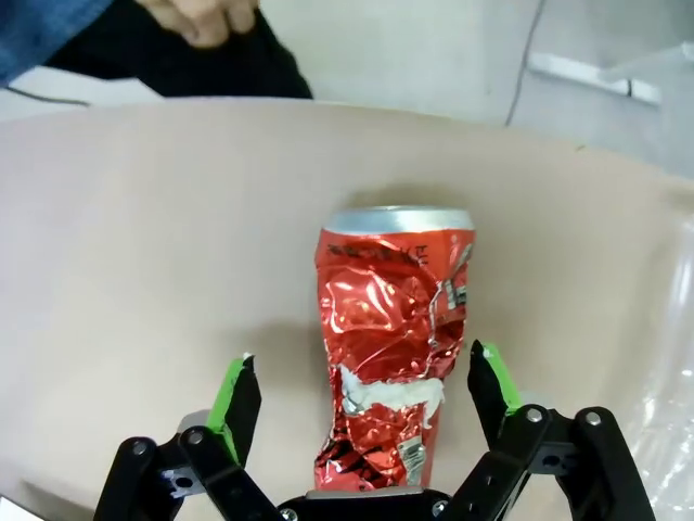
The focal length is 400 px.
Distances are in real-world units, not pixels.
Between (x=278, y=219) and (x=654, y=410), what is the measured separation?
198 millimetres

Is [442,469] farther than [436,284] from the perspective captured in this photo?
Yes

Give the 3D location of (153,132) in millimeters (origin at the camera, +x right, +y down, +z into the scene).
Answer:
(-79, -59, 148)

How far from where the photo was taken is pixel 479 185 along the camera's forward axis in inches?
5.58

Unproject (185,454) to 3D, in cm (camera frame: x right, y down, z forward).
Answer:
(-3.9, 4.6, 8.8)

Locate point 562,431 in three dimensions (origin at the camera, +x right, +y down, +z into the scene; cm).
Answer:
(5.9, 4.2, 8.8)

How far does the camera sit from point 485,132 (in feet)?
0.447

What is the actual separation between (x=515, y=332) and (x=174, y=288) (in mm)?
147

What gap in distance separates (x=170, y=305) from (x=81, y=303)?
59 mm

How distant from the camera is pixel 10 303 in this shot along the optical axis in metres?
0.192

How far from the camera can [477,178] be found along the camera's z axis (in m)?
0.141

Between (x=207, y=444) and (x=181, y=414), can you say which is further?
(x=181, y=414)

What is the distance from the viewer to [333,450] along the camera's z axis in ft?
0.460

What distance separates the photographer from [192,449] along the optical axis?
88mm

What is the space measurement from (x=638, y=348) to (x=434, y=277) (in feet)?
0.358

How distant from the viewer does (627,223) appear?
0.132 m

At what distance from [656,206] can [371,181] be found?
4.85 inches

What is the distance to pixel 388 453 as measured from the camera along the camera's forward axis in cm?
13.3

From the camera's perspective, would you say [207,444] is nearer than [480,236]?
Yes

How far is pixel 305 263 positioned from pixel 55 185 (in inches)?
5.41

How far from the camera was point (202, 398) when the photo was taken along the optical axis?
0.175m
